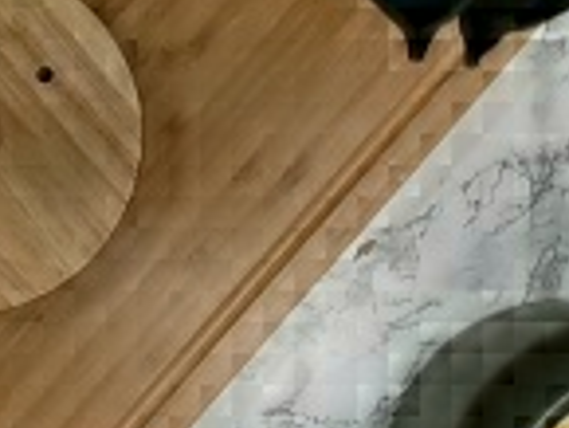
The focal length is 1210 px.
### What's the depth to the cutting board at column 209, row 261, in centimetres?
50.2

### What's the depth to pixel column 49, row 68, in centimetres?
47.9

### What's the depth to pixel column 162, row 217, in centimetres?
50.2

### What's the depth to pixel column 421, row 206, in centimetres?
52.6

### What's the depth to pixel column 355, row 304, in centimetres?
52.2

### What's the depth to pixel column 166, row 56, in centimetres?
50.6

